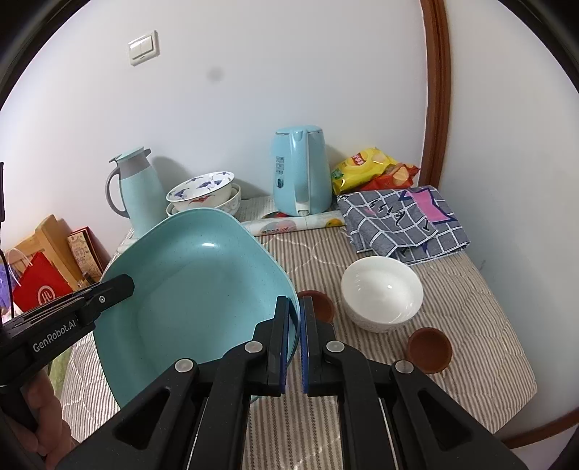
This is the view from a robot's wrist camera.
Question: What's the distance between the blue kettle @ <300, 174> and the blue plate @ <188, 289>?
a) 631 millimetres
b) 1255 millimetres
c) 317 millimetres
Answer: c

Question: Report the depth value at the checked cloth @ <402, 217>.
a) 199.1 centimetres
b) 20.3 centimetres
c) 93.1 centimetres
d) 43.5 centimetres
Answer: d

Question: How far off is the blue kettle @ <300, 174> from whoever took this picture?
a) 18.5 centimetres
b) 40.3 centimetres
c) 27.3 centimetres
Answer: b

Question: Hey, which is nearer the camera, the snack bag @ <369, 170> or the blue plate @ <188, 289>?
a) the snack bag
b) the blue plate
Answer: b

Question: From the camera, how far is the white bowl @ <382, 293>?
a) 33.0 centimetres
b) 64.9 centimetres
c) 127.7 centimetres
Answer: a

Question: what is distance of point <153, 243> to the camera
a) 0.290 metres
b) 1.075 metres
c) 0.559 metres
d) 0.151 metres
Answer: d

